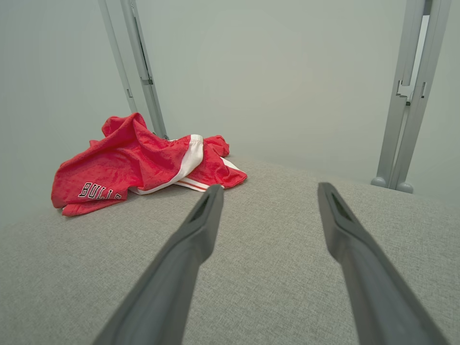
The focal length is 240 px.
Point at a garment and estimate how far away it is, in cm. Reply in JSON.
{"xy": [137, 162], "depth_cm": 39.2}
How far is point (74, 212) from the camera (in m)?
0.363
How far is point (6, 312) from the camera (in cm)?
23.7
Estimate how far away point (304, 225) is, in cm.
30.5
